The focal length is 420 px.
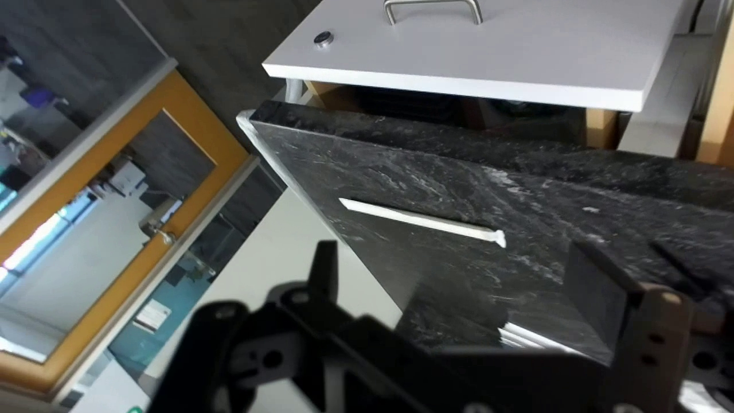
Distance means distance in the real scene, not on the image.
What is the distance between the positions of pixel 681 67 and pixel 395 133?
0.247 metres

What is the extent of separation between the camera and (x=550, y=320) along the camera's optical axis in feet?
1.765

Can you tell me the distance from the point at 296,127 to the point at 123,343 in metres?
2.842

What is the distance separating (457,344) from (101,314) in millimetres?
2651

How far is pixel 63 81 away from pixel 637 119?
304.1 cm

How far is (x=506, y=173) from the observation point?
1.152 ft

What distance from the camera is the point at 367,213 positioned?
605 mm

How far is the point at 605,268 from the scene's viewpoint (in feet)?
0.435

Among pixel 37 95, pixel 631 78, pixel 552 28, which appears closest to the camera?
pixel 631 78

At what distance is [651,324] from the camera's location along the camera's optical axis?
95mm

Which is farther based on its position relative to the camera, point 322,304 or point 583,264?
point 583,264

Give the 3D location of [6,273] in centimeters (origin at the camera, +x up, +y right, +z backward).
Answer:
(-37.3, -206.1, -238.8)

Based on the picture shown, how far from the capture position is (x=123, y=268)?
106.14 inches

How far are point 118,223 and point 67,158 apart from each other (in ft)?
1.570

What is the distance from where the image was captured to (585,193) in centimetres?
31.7

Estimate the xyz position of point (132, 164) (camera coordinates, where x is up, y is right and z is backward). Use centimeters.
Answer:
(27.8, -152.8, -270.8)

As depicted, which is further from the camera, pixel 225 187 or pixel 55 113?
pixel 225 187

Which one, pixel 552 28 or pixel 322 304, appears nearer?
pixel 322 304

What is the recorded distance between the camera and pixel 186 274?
9.472ft

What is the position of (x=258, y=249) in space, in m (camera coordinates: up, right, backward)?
(-0.130, -0.349, -1.309)

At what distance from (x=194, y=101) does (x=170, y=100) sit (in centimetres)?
14.9

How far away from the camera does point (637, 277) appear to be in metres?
0.360

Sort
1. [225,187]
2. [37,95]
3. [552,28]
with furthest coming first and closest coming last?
[225,187] > [37,95] > [552,28]
